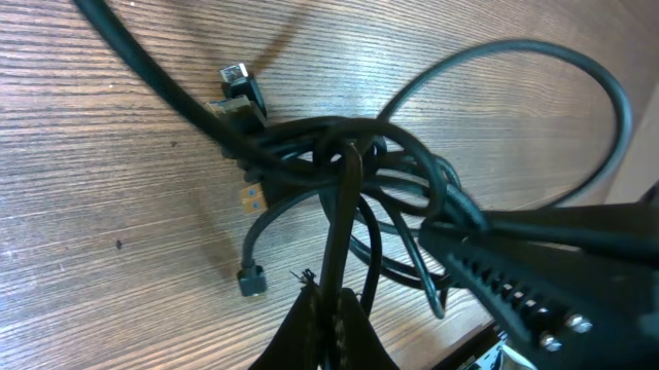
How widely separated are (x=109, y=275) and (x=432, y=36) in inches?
9.60

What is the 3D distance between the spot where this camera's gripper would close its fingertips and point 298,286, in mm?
150

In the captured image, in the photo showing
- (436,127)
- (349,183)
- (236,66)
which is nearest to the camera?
(349,183)

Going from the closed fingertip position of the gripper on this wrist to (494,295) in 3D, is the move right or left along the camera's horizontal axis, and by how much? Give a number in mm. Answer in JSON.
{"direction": "right", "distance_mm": 70}

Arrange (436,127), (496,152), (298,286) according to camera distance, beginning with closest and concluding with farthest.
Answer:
(298,286) < (436,127) < (496,152)

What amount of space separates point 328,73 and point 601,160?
2.128 ft

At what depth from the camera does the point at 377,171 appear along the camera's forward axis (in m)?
0.155

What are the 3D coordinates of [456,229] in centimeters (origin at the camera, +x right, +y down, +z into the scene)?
(5.4, 1.9, 14.2)

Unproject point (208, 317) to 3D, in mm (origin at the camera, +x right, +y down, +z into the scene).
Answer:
(-74, 80, 202)

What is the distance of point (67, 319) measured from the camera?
0.505 ft

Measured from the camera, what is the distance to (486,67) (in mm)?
285

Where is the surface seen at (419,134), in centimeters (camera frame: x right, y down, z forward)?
(7.0, -4.1, 26.2)

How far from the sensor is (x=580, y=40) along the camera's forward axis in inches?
14.88

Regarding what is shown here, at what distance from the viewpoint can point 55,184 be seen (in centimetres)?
13.4

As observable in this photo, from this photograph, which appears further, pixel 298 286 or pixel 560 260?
pixel 298 286

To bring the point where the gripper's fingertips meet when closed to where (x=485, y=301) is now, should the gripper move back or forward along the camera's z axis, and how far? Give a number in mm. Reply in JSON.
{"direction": "forward", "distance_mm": 48}

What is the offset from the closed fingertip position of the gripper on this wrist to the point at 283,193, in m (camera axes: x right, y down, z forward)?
(-0.023, -0.030, 0.076)

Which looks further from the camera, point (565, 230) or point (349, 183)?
point (565, 230)

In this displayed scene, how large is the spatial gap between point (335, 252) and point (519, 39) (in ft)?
1.008

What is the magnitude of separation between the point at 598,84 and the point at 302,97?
0.483 metres

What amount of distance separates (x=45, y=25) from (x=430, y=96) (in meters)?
0.225

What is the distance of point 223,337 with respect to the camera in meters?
0.215

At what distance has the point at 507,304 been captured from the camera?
0.449ft

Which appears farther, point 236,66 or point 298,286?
point 298,286

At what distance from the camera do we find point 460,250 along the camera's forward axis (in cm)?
14.0

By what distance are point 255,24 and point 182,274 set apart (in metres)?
0.136

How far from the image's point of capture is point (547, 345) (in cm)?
12.8
